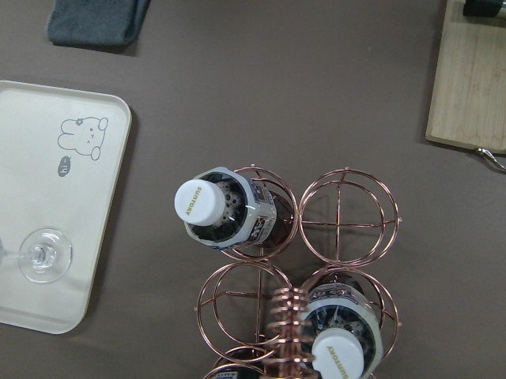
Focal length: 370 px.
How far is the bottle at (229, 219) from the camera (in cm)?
31.6
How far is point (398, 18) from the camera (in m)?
0.493
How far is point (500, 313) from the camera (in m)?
0.421
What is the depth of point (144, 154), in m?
0.482
